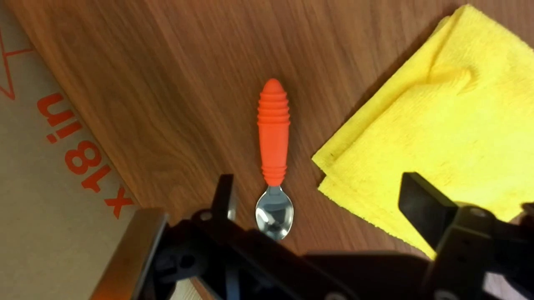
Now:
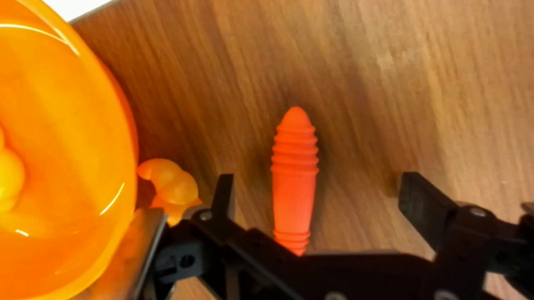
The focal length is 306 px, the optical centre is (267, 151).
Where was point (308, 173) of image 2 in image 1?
moved
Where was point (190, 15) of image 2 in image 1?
out of view
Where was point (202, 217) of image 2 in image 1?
on the gripper
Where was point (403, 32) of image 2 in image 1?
out of view
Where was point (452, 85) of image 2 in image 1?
out of view
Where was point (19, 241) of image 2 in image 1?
out of view
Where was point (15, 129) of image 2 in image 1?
out of view
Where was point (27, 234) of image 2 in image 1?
out of view
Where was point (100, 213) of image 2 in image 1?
out of view
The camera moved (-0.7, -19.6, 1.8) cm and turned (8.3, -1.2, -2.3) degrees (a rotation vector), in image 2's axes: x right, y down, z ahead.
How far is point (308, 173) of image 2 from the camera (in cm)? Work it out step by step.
Same point in image 1: it moved, so can't triangulate
Estimated depth ~ 15.2 cm
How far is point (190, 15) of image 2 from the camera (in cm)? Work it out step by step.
Same point in image 1: out of view, so can't triangulate
Estimated depth ~ 15.9 cm
